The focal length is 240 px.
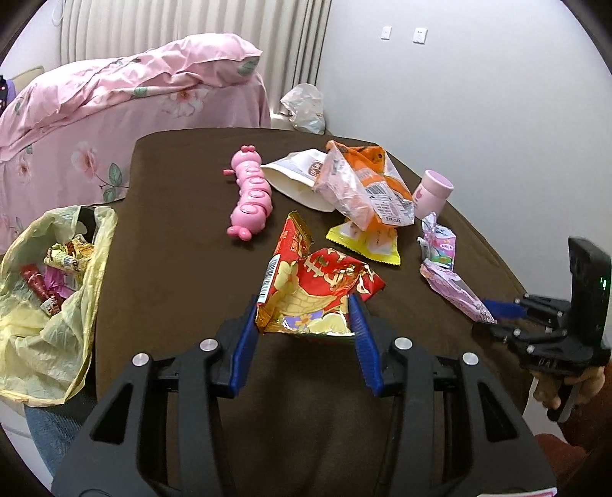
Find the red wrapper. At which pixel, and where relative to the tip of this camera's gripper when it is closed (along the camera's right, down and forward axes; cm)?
(318,291), offset (0.9, -0.9, -0.1)

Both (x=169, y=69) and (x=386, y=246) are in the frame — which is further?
(x=169, y=69)

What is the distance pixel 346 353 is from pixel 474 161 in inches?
35.05

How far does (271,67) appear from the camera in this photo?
1740 millimetres

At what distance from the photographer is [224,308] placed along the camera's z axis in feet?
0.507

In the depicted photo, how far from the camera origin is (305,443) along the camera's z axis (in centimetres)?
10.1

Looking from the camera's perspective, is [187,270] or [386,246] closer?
[187,270]

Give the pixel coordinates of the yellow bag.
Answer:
(50,329)

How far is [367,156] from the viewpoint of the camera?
303 millimetres

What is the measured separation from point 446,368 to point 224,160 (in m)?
0.335

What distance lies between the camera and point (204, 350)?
0.240 ft

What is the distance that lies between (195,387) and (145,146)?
0.400 meters

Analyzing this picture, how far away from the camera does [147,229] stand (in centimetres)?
18.5

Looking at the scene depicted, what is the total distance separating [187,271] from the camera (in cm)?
16.8

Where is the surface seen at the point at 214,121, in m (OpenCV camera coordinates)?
(-0.203, -0.281, 0.460)

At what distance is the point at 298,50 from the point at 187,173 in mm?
2227

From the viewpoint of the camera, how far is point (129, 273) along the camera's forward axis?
15.0 cm

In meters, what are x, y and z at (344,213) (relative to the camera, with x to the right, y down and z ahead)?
(0.037, -0.027, 0.205)

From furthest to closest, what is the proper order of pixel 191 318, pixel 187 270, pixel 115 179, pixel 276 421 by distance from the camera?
pixel 115 179 → pixel 187 270 → pixel 191 318 → pixel 276 421
